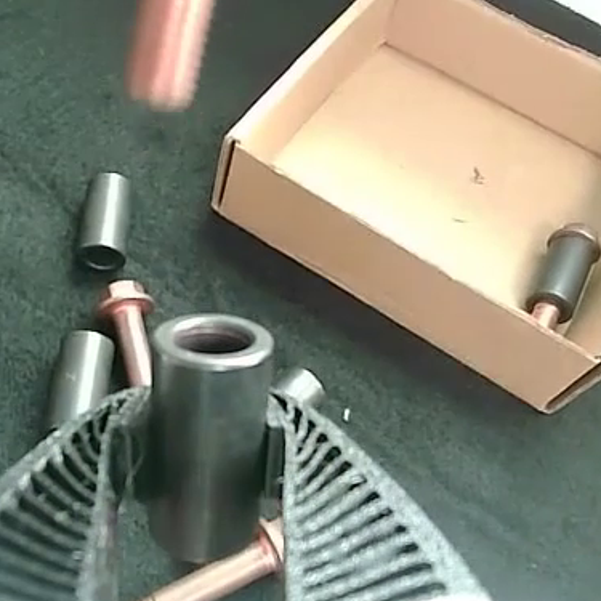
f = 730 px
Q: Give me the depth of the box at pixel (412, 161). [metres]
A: 0.32 m
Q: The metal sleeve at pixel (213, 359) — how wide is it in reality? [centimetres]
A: 2 cm
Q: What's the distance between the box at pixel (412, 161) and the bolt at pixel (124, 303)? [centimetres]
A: 15 cm
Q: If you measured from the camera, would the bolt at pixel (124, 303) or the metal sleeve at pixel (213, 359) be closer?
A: the metal sleeve
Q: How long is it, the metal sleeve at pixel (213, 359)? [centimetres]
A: 4 cm
